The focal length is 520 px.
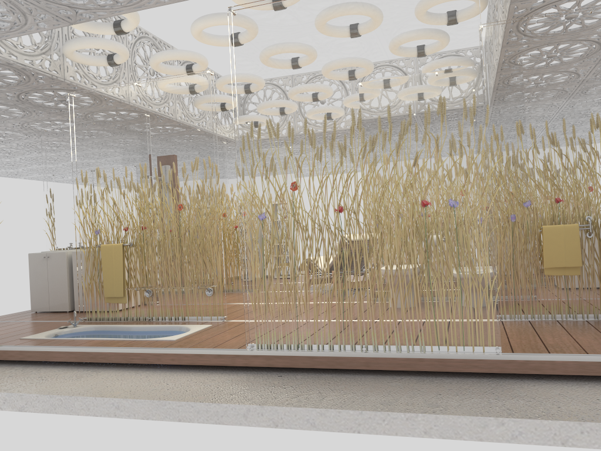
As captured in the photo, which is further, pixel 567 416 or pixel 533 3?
pixel 533 3

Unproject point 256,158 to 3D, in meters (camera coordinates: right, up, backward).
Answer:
(-0.33, 0.50, -3.89)

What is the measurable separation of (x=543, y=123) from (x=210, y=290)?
11.5 ft

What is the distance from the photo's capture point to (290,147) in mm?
3804

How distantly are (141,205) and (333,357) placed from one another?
2974mm

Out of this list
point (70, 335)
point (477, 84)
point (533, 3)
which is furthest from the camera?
point (70, 335)

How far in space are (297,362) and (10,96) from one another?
5.25 m

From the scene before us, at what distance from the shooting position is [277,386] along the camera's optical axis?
11.6 feet

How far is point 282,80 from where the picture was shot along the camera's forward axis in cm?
382

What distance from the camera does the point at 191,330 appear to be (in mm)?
4925

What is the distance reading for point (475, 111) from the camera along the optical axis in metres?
3.41

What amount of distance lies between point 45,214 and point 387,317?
5948mm

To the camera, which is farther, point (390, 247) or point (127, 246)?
point (127, 246)

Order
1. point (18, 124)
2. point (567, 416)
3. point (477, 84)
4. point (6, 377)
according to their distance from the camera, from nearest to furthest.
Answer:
point (567, 416) < point (477, 84) < point (6, 377) < point (18, 124)

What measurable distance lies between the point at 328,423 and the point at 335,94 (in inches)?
86.1

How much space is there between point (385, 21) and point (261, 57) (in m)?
0.94

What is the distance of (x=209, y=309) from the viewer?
540 cm

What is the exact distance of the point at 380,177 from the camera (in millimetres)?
3605

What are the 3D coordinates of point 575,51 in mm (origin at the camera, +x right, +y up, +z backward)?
(2299, 1455, -4352)

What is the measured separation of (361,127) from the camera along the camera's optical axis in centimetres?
364

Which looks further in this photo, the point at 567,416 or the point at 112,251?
the point at 112,251

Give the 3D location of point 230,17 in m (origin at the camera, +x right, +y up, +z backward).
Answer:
(-0.53, 1.57, -3.95)

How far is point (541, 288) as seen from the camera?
4440 mm
